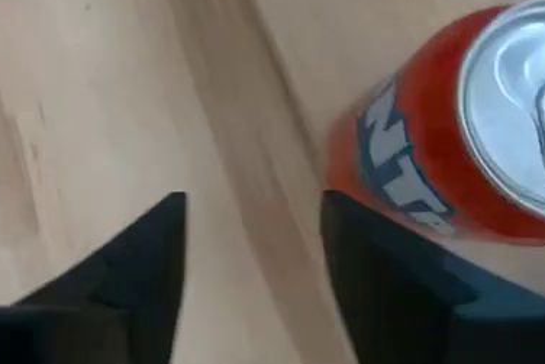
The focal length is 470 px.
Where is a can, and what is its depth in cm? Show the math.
Position in the image: (510, 145)
Endpoints: (504, 7), (504, 241)
Size in pixels = 241 - 7 = 234 px
Physical size ~ 6.2 cm
Distance from the camera = focal length * physical size / size in pixels = 470 * 6.2 / 234 = 12.5 cm
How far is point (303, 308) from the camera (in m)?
0.260
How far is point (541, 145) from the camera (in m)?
0.114
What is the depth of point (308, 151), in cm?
27.6
